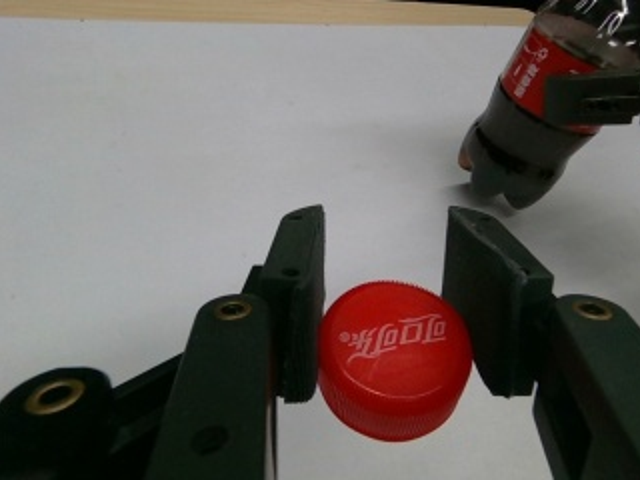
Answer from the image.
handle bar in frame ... No.
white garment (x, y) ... Not in view.
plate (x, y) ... Not found.
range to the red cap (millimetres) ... 83
